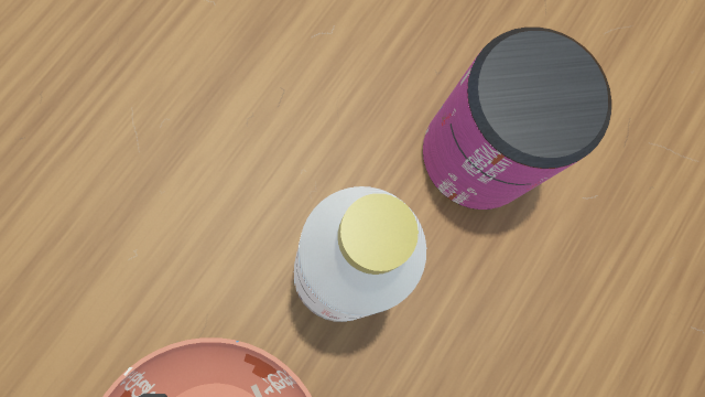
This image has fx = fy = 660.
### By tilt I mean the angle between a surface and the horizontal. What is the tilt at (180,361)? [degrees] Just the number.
58

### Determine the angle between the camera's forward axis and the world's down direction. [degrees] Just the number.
14

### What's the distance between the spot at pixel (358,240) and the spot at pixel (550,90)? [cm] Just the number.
13.8

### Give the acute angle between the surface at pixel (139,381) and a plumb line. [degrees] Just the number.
26

